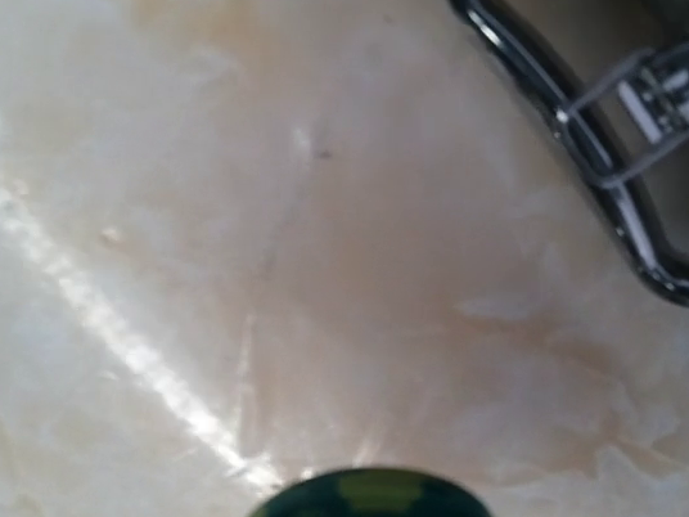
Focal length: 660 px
In this image, point x=665, y=437 is behind point x=256, y=129 by roughly 26 mm.
The camera is separated from point x=561, y=490 by 159 mm.
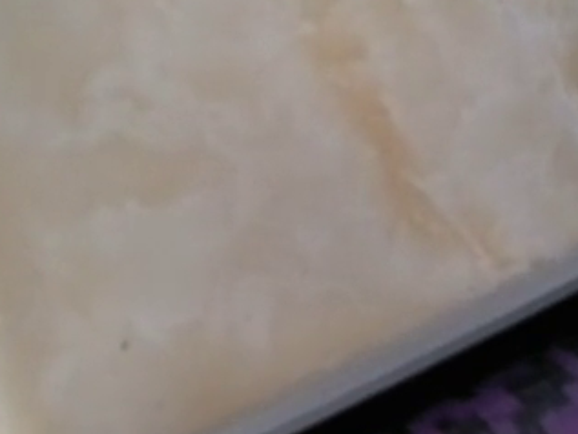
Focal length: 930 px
In this image, point x=19, y=394 is behind point x=445, y=431 by roughly 23 mm.
The camera is separated from point x=440, y=411 by 145 mm.
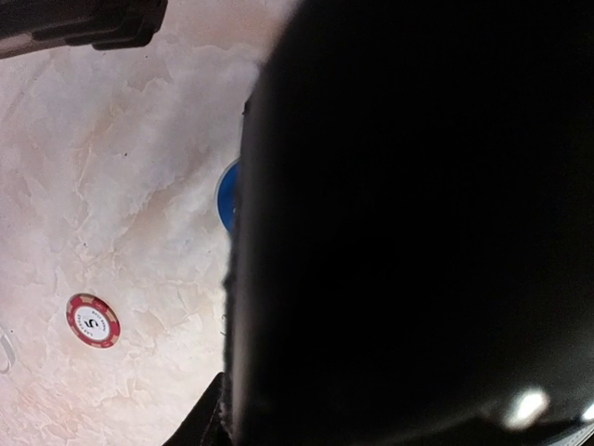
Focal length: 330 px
In this image, point x=131, y=150 is behind point x=342, y=45 by roughly 57 mm.
The camera is separated from point x=247, y=122 by 151 mm.
